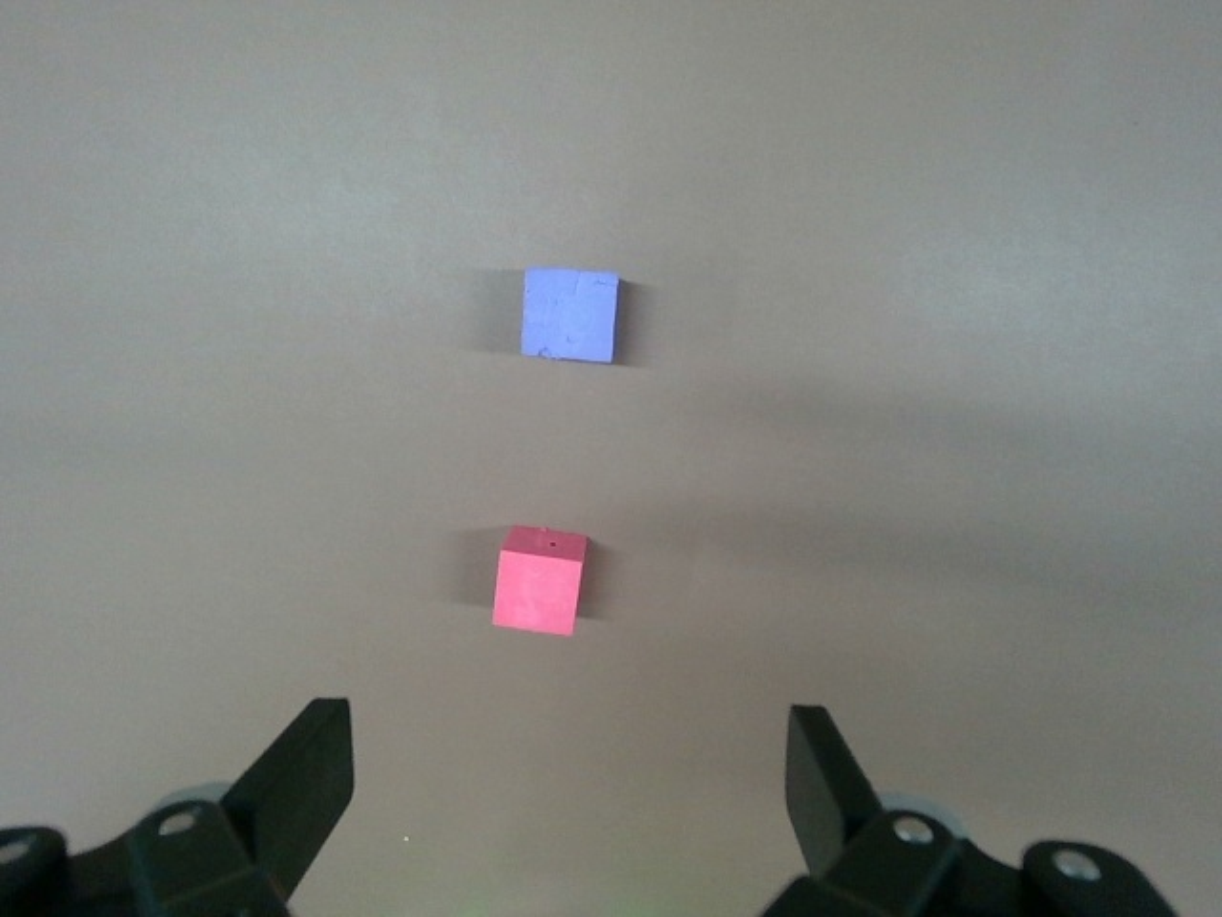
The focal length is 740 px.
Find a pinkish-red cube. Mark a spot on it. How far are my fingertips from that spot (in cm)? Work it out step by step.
Where the fingertips would meet: pixel (570, 746), depth ≈ 16.4 cm
Pinkish-red cube: pixel (539, 583), depth ≈ 54.0 cm
Forward = object depth - fingertip depth = 54.0 - 16.4 = 37.6 cm
Right of the fingertips ≈ -4.6 cm
Down from the fingertips ≈ 2.3 cm
Total distance = sqrt(forward^2 + right^2 + down^2) = sqrt(37.6^2 + (-4.6)^2 + 2.3^2) = 38.0 cm
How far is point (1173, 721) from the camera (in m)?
0.625
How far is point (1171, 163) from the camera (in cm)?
52.8
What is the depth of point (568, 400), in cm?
56.9
